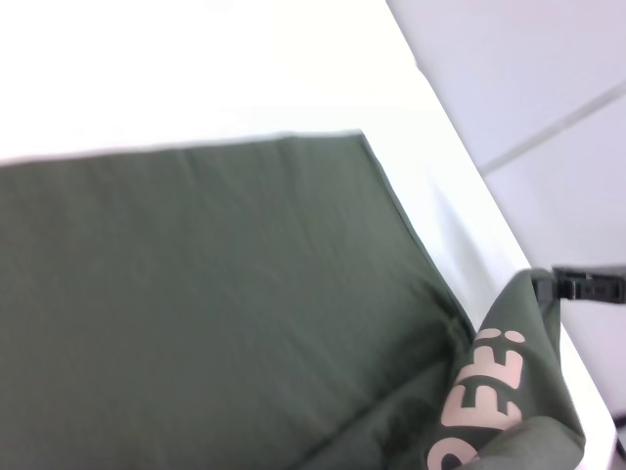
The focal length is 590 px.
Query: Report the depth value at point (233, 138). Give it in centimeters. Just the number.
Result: 44.3
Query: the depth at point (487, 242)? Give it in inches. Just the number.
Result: 30.4
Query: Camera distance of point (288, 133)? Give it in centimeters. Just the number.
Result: 50.8
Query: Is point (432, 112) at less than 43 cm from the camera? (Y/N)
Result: N
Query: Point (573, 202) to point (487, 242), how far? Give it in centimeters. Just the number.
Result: 15.4
